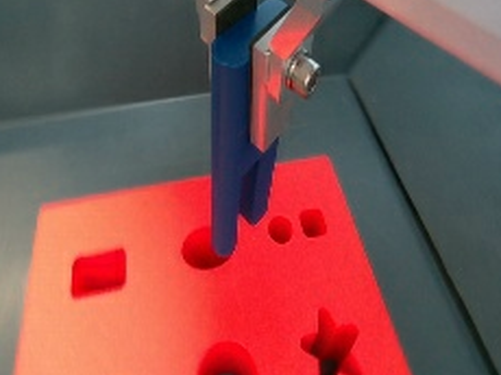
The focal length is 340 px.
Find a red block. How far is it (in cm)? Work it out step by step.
Pixel: (131, 325)
Endpoints: (27, 309), (384, 309)
Apparent span = 384 − 27 = 357 px
Physical span ≈ 22.9 cm
Depth = focal length × physical span / apparent span = 340 × 22.9 / 357 = 21.8 cm
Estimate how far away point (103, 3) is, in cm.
32.6
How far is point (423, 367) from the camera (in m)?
0.251
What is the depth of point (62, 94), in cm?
35.9
